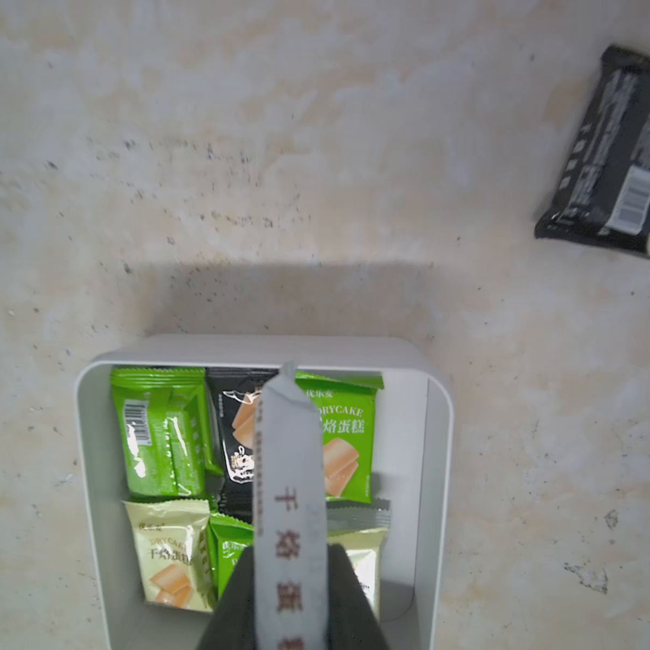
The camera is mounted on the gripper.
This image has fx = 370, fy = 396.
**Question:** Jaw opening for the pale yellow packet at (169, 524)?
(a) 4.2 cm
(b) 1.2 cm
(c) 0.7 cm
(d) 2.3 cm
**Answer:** a

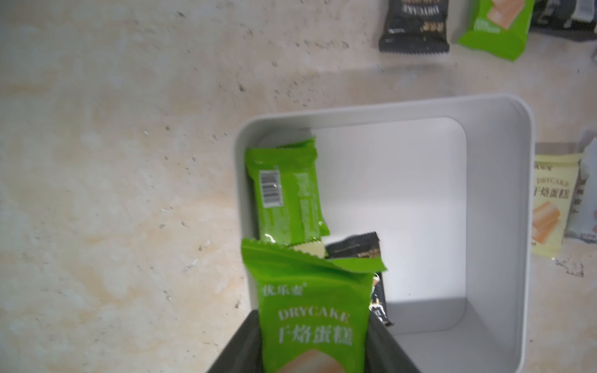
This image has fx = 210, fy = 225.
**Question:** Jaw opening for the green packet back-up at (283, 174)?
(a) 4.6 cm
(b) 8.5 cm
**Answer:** a

